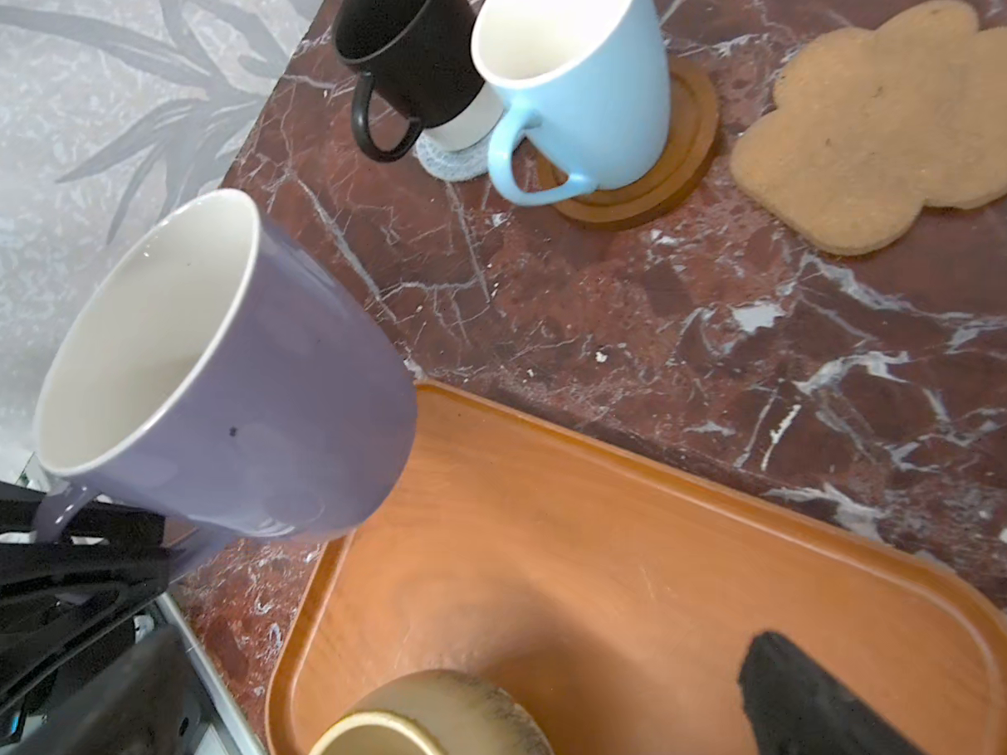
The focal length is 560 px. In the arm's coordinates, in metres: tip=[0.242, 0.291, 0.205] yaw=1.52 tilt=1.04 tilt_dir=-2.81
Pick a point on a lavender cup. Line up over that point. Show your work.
Lavender cup: pixel (230, 384)
Going straight down, the gripper lands at: (693, 641)
Offset right in the image ≈ -0.060 m
Offset up in the image ≈ 0.056 m
Image right, in the arm's axes = (cos(yaw), sin(yaw)) = (cos(1.52), sin(1.52)) = (0.051, 0.999)
Image up, in the arm's axes = (-sin(yaw), cos(yaw)) = (-0.999, 0.051)
Move = offset right × image right + offset up × image up = -0.060 × (0.051, 0.999) + 0.056 × (-0.999, 0.051) = (-0.059, -0.057) m
New position = tip + move = (0.242, 0.291) + (-0.059, -0.057) = (0.183, 0.234) m
Distance to move = √((-0.059)² + (-0.057)²) = 0.082 m
Lined up before the move (within 0.02 m)? 0.082 ≥ 0.02, so no
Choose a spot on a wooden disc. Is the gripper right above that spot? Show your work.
Wooden disc: pixel (671, 179)
Going straight down, the gripper lands at: (693, 641)
Offset right in the image ≈ 0.031 m (measured parallel to the ground, though from here the point appears left of the landing spot)
Offset up in the image ≈ 0.215 m
Image right, in the arm's axes = (cos(yaw), sin(yaw)) = (cos(1.52), sin(1.52)) = (0.051, 0.999)
Image up, in the arm's axes = (-sin(yaw), cos(yaw)) = (-0.999, 0.051)
Move = offset right × image right + offset up × image up = 0.031 × (0.051, 0.999) + 0.215 × (-0.999, 0.051) = (-0.213, 0.042) m
New position = tip + move = (0.242, 0.291) + (-0.213, 0.042) = (0.029, 0.333) m
Distance to move = √((-0.213)² + 0.042²) = 0.217 m
Lined up (within 0.02 m)? 0.217 ≥ 0.02, so no
